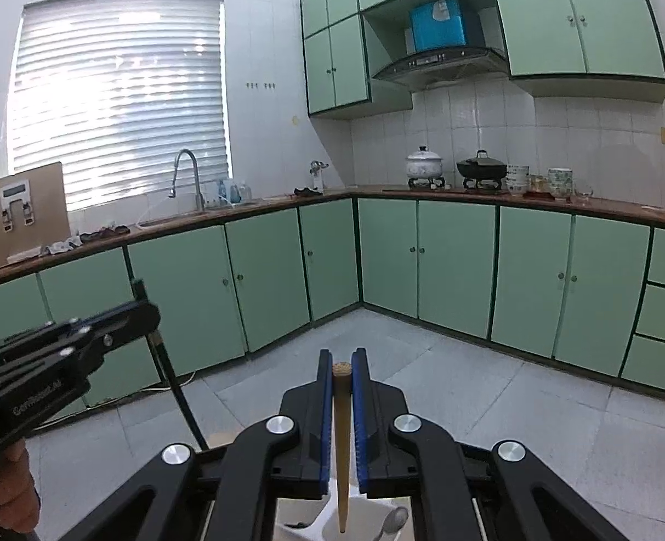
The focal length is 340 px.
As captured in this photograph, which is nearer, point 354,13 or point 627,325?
point 627,325

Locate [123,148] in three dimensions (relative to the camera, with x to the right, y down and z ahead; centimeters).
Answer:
(-122.3, -71.1, 159.8)

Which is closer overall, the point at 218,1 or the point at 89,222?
the point at 89,222

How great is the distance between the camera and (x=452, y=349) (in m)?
1.660

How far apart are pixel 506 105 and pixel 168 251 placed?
2023 mm

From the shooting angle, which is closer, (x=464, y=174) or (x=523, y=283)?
(x=523, y=283)

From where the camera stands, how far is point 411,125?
224.5 cm

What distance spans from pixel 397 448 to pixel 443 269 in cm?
175.3

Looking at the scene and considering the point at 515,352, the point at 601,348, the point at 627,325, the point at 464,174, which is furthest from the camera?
the point at 464,174

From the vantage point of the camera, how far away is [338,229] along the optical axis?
2060mm

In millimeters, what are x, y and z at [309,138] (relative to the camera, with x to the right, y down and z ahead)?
(-179, -1006, 2432)

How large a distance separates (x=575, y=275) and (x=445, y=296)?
73.9 centimetres

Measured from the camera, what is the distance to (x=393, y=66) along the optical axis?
1667 mm

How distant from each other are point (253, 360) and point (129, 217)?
1105mm

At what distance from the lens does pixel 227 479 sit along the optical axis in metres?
0.057

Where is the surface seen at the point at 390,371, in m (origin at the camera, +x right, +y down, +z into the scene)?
(0.278, 0.483, 1.552)

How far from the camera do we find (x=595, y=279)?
3.581ft

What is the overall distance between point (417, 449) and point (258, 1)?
9.205 feet

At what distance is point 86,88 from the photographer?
52.98 inches

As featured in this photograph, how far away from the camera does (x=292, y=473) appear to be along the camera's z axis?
0.064 m

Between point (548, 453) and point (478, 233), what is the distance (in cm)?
104.1

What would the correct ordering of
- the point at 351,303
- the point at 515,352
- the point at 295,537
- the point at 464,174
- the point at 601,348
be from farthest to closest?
the point at 351,303
the point at 464,174
the point at 515,352
the point at 601,348
the point at 295,537

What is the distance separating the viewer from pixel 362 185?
257.6 cm
